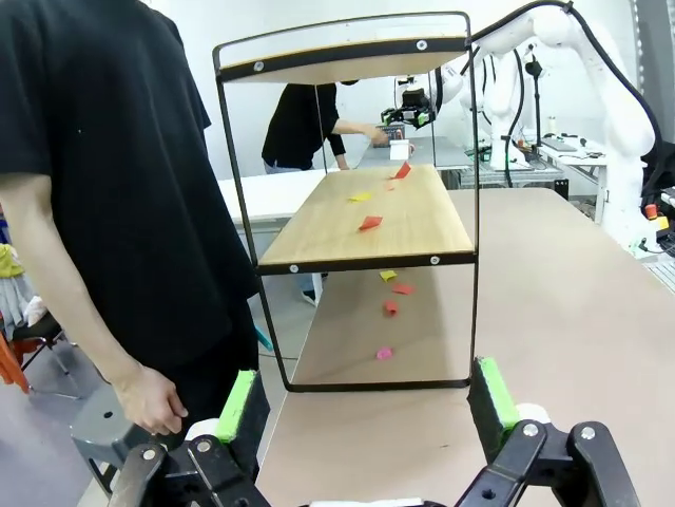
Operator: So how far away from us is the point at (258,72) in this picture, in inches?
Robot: around 10.8 in
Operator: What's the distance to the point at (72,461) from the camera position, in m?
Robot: around 1.183 m
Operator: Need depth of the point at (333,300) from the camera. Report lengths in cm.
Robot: around 58.9 cm
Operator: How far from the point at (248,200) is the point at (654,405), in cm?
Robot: around 123.7 cm
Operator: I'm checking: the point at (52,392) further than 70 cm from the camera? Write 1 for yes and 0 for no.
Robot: 1
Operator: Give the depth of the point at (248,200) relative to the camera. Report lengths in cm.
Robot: around 127.5 cm
